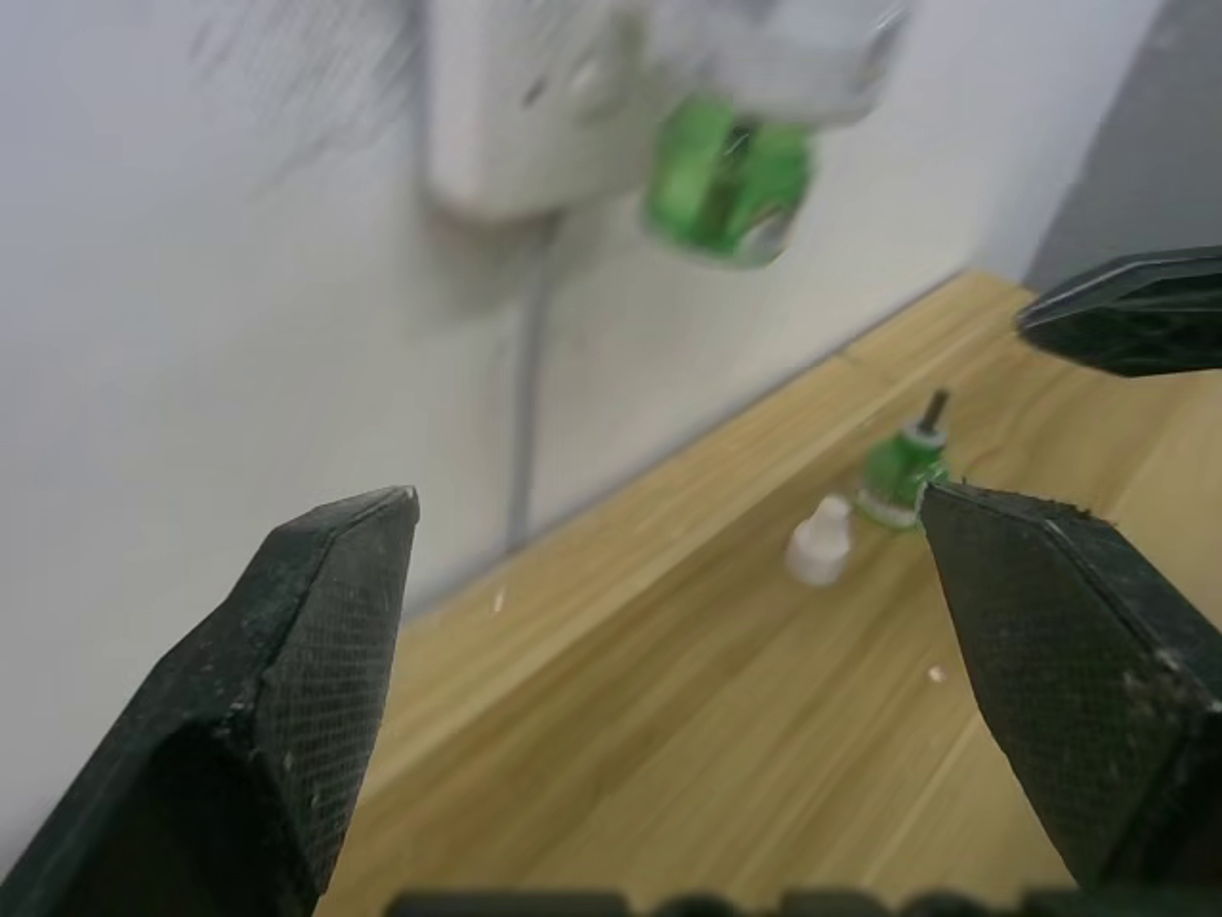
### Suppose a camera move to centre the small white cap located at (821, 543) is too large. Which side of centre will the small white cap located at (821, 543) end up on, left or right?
Left.

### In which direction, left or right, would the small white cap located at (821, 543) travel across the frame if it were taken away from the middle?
Right.

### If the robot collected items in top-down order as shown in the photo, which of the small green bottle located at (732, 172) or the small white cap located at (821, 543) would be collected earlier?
The small green bottle.

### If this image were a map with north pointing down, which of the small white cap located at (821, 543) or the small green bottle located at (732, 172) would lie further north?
The small white cap.

